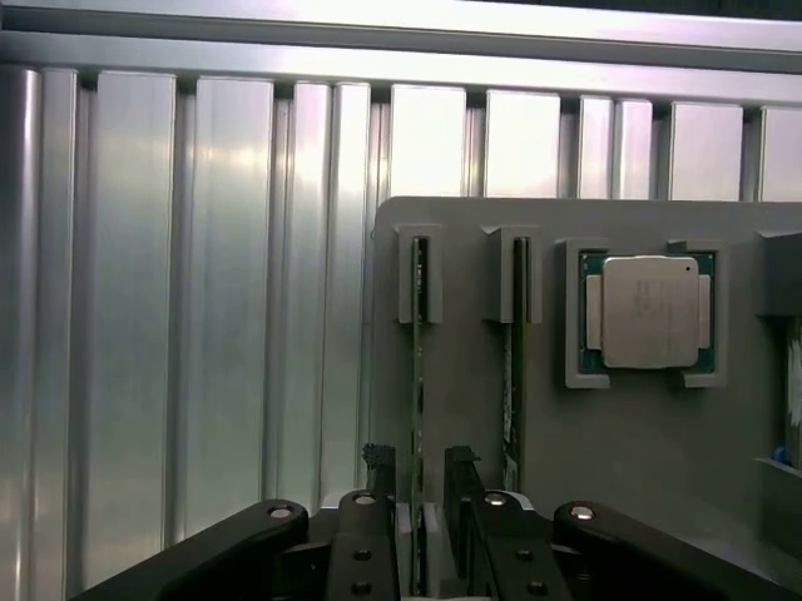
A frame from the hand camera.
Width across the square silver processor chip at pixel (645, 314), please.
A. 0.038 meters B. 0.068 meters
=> A
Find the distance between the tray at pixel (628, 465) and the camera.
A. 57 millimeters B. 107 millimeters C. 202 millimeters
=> C
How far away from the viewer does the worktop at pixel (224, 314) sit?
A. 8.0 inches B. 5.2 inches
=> A
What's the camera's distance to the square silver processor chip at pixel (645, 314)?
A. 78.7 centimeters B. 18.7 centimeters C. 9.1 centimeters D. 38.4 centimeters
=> B
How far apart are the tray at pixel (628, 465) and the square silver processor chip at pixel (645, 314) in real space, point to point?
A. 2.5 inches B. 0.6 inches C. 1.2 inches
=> A
